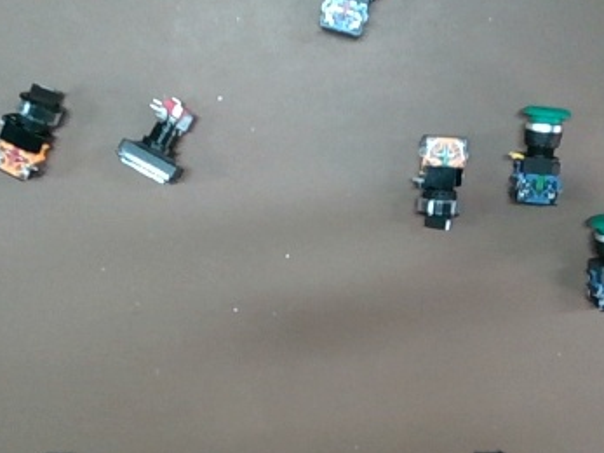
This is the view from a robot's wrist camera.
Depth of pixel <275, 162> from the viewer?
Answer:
The z-distance from the camera to pixel <275, 162> is 575 mm.
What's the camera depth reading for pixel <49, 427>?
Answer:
The camera sees pixel <49, 427> at a depth of 632 mm.
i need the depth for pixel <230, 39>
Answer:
Looking through the camera, pixel <230, 39> is about 558 mm away.
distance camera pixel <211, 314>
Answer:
The distance between the lens and pixel <211, 314> is 603 mm.
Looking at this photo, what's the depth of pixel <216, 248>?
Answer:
Pixel <216, 248> appears at a camera distance of 591 mm.
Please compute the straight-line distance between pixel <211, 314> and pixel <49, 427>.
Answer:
A string stretched from pixel <211, 314> to pixel <49, 427> would measure 192 mm.
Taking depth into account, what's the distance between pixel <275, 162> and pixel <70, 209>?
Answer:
Between pixel <275, 162> and pixel <70, 209>, the distance is 185 mm.
